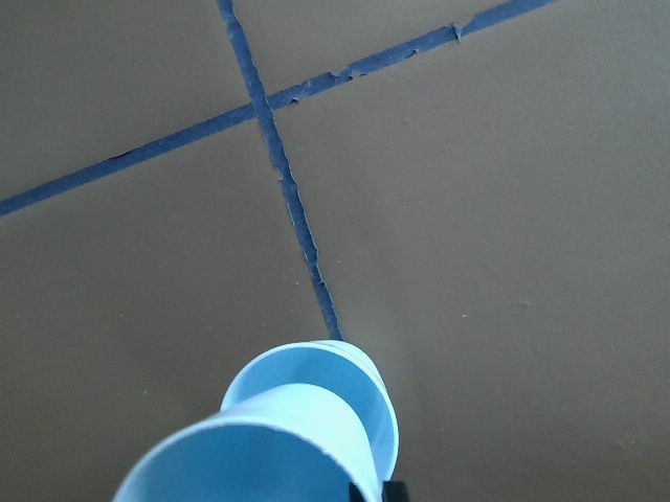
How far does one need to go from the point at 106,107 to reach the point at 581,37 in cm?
29.4

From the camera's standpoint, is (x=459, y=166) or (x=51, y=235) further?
(x=51, y=235)

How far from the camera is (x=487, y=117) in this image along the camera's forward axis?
0.928 feet

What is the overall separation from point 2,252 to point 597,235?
0.369 metres

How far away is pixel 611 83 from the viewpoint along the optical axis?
0.275m

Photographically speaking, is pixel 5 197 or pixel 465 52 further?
pixel 5 197

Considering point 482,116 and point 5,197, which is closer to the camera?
point 482,116

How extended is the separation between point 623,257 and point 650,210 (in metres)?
0.030

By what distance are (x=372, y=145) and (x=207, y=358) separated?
163mm

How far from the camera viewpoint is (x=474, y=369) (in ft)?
0.910

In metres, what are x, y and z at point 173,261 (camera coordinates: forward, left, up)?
(0.302, 0.102, -0.008)

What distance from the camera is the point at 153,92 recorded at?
30.9cm

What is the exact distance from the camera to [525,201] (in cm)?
27.8

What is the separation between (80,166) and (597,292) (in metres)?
0.324

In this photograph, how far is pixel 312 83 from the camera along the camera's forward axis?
296 millimetres

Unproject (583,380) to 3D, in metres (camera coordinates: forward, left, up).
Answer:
(0.270, -0.138, -0.073)

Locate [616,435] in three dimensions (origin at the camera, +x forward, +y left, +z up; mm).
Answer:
(267, -155, -103)

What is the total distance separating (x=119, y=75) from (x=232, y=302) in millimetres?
165

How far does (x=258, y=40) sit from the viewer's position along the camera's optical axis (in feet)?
0.991

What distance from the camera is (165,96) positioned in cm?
30.8

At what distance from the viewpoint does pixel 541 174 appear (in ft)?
0.911
